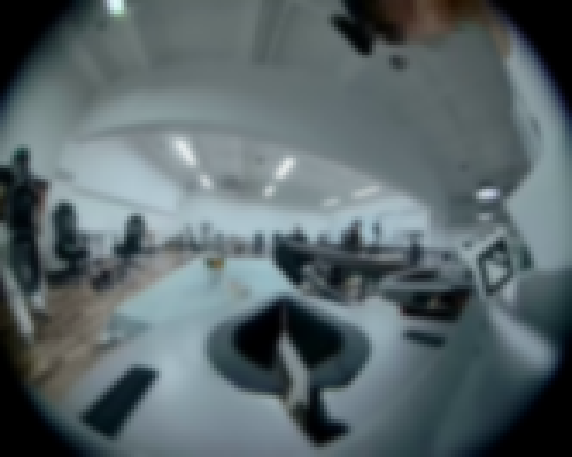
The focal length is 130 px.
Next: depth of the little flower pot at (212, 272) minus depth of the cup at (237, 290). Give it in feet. 0.6
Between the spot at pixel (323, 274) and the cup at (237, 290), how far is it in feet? 6.4
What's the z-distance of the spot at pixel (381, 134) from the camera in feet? 4.9
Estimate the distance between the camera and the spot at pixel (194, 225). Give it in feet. 17.6
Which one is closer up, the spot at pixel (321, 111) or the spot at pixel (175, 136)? spot at pixel (321, 111)
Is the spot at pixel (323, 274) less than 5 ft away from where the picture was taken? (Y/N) N
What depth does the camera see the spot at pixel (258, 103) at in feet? 3.9
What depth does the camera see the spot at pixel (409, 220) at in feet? 12.4
